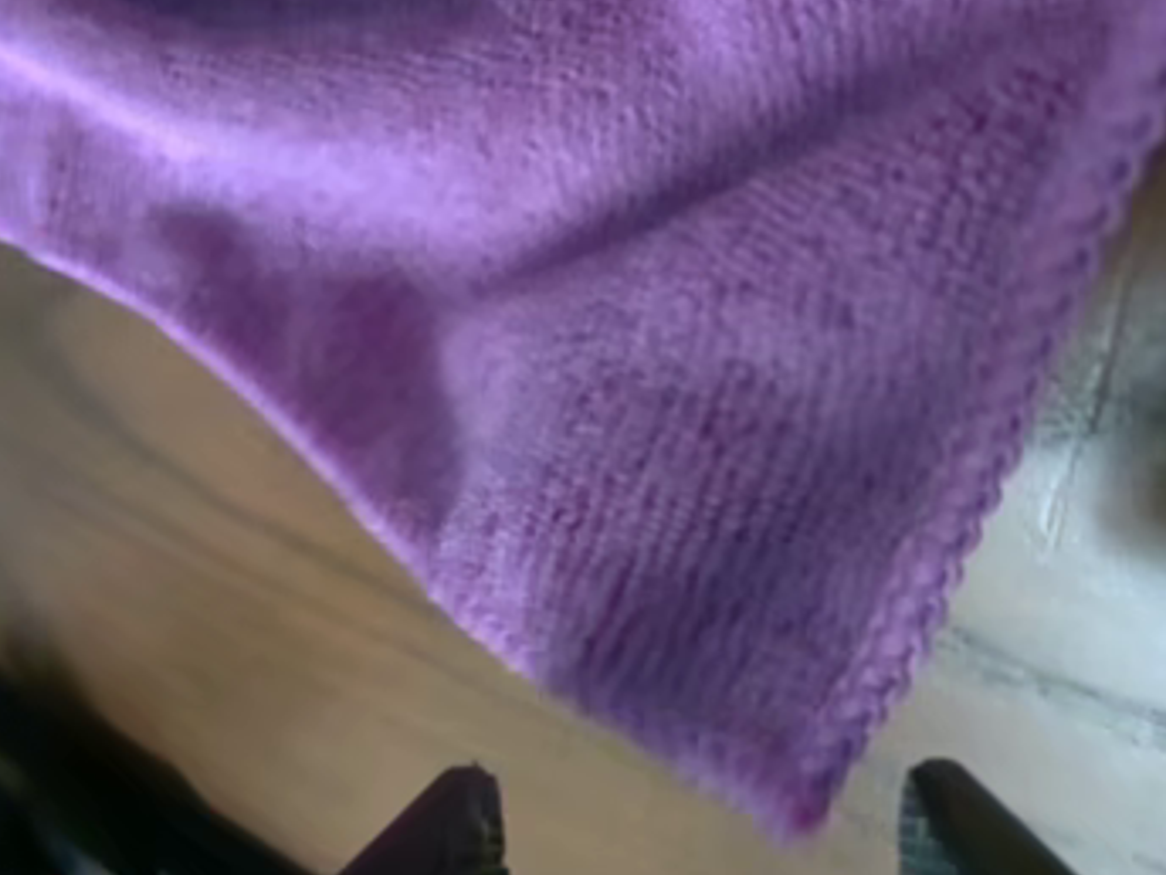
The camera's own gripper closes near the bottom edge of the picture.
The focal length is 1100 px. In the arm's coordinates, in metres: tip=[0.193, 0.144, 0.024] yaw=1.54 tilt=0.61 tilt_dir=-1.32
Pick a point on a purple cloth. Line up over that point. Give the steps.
Purple cloth: pixel (598, 147)
Where the gripper would land: (738, 781)
Offset right in the picture ≈ -0.034 m
Offset up in the picture ≈ 0.045 m
Picture right, in the arm's axes = (cos(yaw), sin(yaw)) = (cos(1.54), sin(1.54)) = (0.031, 1.000)
Picture up, in the arm's axes = (-sin(yaw), cos(yaw)) = (-1.000, 0.031)
Move = offset right × picture right + offset up × picture up = -0.034 × (0.031, 1.000) + 0.045 × (-1.000, 0.031) = (-0.046, -0.033) m
New position = tip + move = (0.193, 0.144) + (-0.046, -0.033) = (0.147, 0.111) m
Distance to move = √((-0.046)² + (-0.033)²) = 0.057 m
Lined up before the move (within 0.02 m)? 0.057 ≥ 0.02, so no
